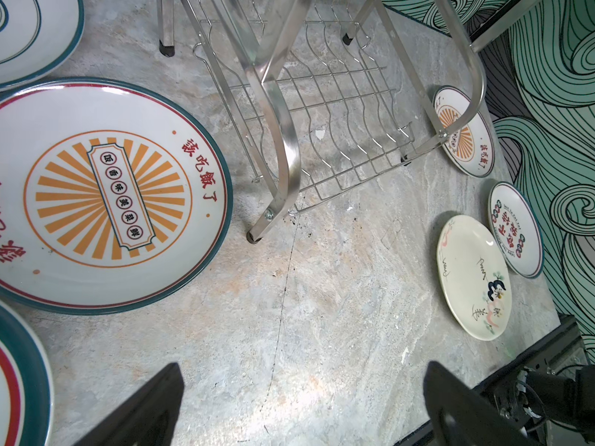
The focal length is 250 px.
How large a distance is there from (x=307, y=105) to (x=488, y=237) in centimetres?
41.0

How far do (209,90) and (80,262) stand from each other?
220 mm

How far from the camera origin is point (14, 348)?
0.18m

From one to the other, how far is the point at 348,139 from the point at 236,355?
319mm

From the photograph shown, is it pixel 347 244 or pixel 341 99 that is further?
pixel 341 99

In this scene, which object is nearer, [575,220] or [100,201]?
[100,201]

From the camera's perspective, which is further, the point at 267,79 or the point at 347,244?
the point at 347,244

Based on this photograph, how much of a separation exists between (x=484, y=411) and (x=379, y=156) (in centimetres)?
39.2

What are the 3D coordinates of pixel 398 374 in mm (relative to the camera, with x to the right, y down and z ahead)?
(134, 189, 326)

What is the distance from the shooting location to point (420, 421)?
12.67 inches

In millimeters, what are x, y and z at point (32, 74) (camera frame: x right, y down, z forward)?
(-226, -118, 223)

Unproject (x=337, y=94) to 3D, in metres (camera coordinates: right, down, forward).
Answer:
(0.065, -0.194, 0.411)

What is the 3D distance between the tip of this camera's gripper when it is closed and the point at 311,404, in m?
0.22

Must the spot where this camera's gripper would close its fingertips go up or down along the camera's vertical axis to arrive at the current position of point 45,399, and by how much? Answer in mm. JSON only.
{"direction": "down", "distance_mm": 62}

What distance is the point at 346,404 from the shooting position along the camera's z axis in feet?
0.94

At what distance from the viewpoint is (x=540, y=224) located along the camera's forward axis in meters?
0.63

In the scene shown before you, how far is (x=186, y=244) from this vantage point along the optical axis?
0.814 ft

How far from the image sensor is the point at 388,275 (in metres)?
0.36

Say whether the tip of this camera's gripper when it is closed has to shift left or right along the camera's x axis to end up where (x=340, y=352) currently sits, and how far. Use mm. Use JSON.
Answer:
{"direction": "right", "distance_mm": 51}

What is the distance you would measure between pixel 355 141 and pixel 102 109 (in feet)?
1.05

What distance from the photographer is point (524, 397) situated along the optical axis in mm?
397

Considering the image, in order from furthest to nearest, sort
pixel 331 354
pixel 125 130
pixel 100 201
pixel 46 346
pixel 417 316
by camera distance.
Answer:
pixel 417 316
pixel 331 354
pixel 125 130
pixel 100 201
pixel 46 346

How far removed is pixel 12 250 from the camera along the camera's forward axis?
0.637 ft

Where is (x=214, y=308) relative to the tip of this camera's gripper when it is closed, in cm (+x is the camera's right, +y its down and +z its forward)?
(-8.5, 2.8, 16.0)

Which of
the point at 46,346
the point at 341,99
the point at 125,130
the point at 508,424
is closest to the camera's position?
the point at 508,424

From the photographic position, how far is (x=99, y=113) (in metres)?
0.25

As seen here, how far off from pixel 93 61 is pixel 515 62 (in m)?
0.91
